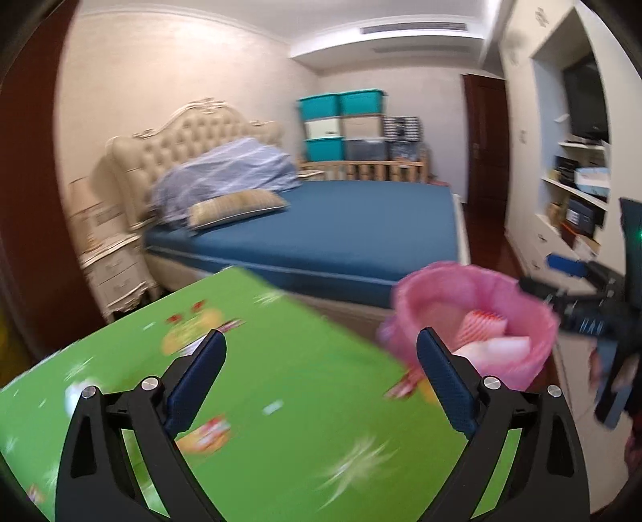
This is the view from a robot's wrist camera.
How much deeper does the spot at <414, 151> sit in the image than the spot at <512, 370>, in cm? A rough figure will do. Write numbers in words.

Two hundred fifty centimetres

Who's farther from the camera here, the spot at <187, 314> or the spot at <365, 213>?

The spot at <365, 213>

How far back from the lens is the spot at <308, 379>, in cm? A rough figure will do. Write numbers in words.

Twenty-four centimetres

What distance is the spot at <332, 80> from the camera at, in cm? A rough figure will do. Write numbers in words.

Three hundred forty-one centimetres

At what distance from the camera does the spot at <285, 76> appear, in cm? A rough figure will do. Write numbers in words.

Two hundred seventy-three centimetres

